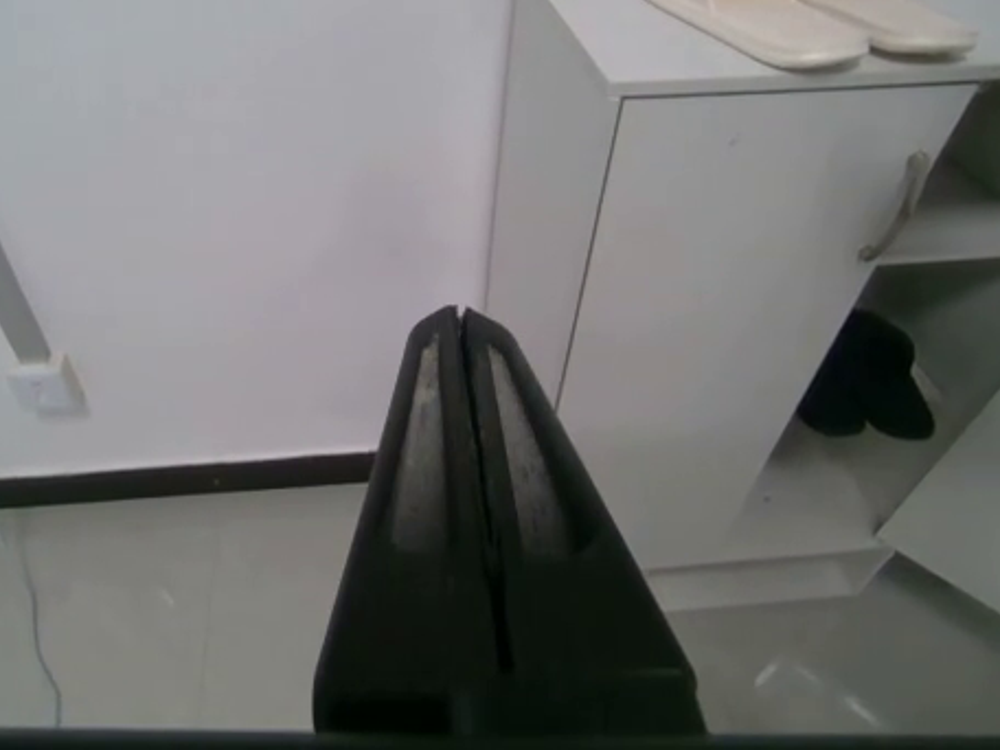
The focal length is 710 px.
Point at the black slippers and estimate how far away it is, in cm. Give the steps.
Position in the image: (862, 378)
Opposite edges: (858, 432), (910, 340)
Size in the image = √((910 − 858)² + (432 − 340)²) = 106 px
True size ≈ 13.2 cm
Depth = focal length × true size ÷ size in the image = 710 × 13.2 ÷ 106 = 88.4 cm
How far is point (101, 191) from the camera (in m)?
0.80
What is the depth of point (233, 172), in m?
0.81
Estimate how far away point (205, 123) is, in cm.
76.4
